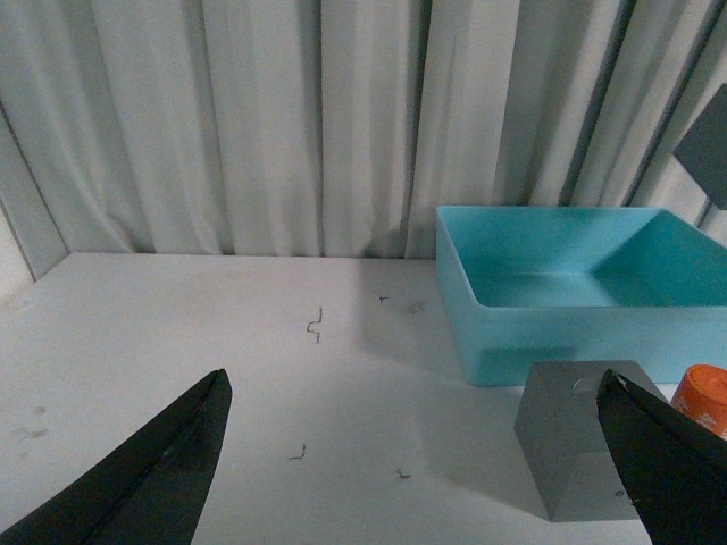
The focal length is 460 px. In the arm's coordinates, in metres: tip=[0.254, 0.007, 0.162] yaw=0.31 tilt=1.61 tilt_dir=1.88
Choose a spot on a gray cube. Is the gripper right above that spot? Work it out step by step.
Gray cube: at (559, 432)
Spot straight below the gripper: below the picture
Error right in the picture ≈ 0.136 m
Error up in the picture ≈ 0.151 m
Picture right, in the arm's axes = (cos(yaw), sin(yaw)) = (cos(0.31), sin(0.31)) = (0.952, 0.305)
Picture up, in the arm's axes = (-sin(yaw), cos(yaw)) = (-0.305, 0.952)
Move = error right × picture right + error up × picture up = 0.136 × (0.952, 0.305) + 0.151 × (-0.305, 0.952) = (0.083, 0.185) m
New position = tip + move = (0.254, 0.007) + (0.083, 0.185) = (0.337, 0.192) m
Length of the move = √(0.083² + 0.185²) = 0.203 m
Lined up (within 0.02 m)? 0.203 ≥ 0.02, so no
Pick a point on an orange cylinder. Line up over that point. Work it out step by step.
Orange cylinder: at (700, 396)
Spot straight below the gripper: below the picture
Error right in the picture ≈ 0.255 m
Error up in the picture ≈ 0.181 m
Picture right, in the arm's axes = (cos(yaw), sin(yaw)) = (cos(0.31), sin(0.31)) = (0.952, 0.305)
Picture up, in the arm's axes = (-sin(yaw), cos(yaw)) = (-0.305, 0.952)
Move = error right × picture right + error up × picture up = 0.255 × (0.952, 0.305) + 0.181 × (-0.305, 0.952) = (0.188, 0.250) m
New position = tip + move = (0.254, 0.007) + (0.188, 0.250) = (0.442, 0.257) m
Length of the move = √(0.188² + 0.250²) = 0.313 m
Lined up to begin with (within 0.02 m)? 0.313 ≥ 0.02, so no
